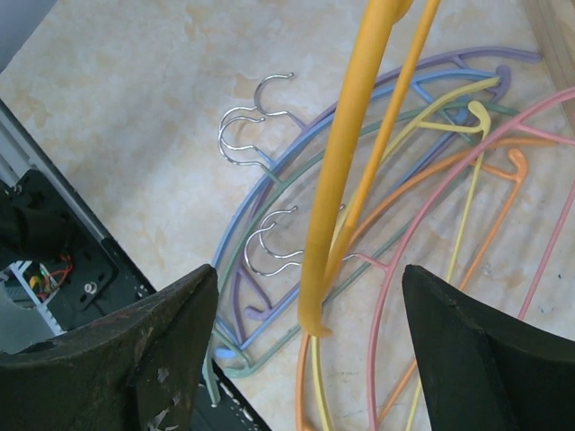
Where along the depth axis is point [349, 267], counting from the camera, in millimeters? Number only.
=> 391
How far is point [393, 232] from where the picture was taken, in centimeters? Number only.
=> 38.0
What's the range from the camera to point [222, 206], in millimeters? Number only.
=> 449
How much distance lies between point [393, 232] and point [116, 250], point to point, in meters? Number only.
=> 0.333
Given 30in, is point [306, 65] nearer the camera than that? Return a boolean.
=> true
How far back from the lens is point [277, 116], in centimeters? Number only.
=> 43.9
